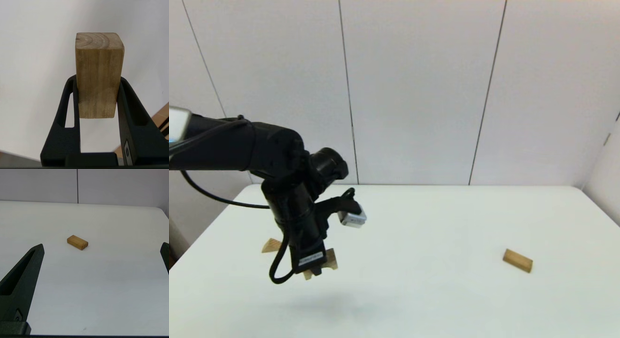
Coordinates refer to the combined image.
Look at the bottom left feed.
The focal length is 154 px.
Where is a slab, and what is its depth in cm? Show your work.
Pixel: (77, 242)
Edge pixels: (68, 238), (86, 247)
Apparent span = sqrt((86 - 68)**2 + (247 - 238)**2) = 20 px
Actual span ~ 6.0 cm
Distance = focal length * actual span / apparent span = 154 * 6.0 / 20 = 46.2 cm
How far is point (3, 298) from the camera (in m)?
0.07
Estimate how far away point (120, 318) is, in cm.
28.8
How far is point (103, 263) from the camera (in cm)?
40.1
